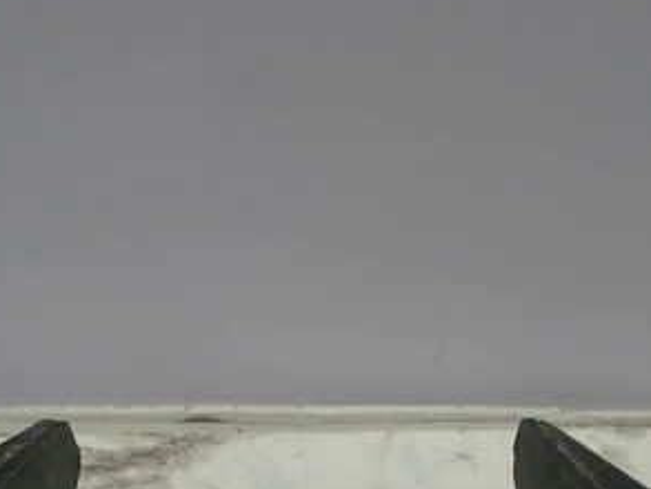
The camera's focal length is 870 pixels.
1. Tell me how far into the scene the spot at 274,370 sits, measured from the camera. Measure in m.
It's roughly 0.571 m from the lens.
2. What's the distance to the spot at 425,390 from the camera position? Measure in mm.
Somewhere near 605 mm.
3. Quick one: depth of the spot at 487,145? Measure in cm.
Roughly 45.1 cm.
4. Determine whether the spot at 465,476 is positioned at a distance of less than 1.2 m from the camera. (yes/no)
Yes
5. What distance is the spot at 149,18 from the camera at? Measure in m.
Approximately 0.384 m.
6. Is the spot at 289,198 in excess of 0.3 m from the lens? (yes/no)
Yes
